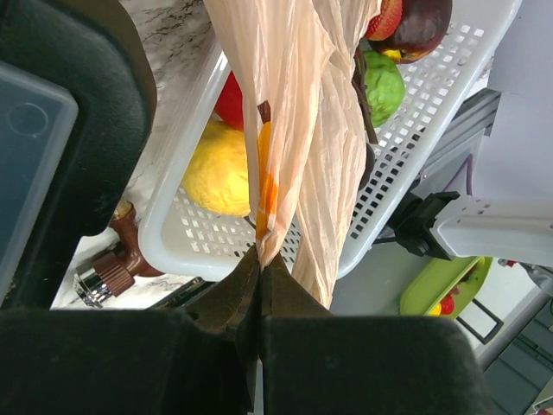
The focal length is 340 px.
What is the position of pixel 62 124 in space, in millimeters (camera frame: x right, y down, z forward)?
(-42, -17, 65)

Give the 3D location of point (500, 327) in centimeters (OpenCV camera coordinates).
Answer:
(134.4, 69.9, 202.7)

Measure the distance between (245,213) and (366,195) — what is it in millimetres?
155

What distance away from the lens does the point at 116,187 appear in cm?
7.8

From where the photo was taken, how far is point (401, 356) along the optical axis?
0.099 ft

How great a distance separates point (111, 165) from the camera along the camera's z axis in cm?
7.5

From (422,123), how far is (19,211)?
368 millimetres

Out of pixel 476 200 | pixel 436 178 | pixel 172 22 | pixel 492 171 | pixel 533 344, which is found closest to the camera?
pixel 172 22

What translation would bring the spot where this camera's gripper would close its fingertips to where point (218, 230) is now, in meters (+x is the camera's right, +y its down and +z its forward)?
(-0.047, -0.002, 0.150)

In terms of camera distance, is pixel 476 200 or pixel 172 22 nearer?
pixel 172 22

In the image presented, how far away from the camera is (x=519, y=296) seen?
7.237 ft

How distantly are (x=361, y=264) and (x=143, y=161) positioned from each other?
1.510 ft

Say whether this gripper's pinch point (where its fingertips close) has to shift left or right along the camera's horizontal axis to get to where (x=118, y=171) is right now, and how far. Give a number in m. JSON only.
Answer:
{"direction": "left", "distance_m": 0.030}

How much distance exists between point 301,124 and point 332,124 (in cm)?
1.5

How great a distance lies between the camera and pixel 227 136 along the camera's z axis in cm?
26.6

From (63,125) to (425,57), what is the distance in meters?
0.384

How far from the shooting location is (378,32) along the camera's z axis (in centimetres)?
25.3

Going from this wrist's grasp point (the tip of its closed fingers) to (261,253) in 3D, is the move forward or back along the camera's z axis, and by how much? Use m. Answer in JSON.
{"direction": "back", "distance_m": 0.027}

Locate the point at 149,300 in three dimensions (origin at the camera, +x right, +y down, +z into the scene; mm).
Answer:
(-145, 99, 376)

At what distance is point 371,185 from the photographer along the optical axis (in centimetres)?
38.7

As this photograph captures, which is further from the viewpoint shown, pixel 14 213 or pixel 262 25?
pixel 262 25

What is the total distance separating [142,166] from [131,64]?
24.4 centimetres

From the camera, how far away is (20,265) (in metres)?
0.075

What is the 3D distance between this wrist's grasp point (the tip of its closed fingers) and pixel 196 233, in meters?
0.136

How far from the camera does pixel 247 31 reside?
11.1cm

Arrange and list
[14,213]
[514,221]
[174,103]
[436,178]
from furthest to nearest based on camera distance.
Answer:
1. [436,178]
2. [514,221]
3. [174,103]
4. [14,213]

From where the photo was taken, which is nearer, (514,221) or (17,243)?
(17,243)
